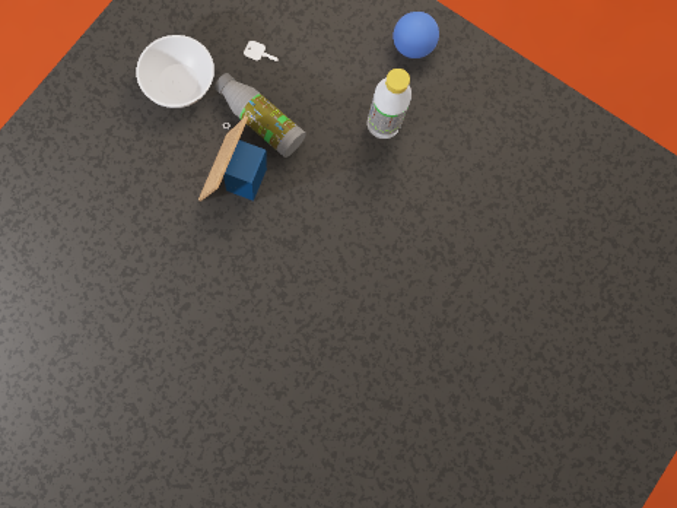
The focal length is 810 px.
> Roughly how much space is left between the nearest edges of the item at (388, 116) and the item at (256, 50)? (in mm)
161
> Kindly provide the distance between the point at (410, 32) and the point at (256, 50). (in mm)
231
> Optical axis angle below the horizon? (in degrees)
76
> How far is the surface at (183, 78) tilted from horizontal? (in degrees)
0
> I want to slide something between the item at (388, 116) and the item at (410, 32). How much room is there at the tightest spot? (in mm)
75
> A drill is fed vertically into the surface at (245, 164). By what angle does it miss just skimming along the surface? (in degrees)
90
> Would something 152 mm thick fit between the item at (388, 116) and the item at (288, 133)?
No
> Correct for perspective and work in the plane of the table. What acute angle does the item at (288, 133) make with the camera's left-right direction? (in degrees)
42
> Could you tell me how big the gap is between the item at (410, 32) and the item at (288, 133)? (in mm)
189
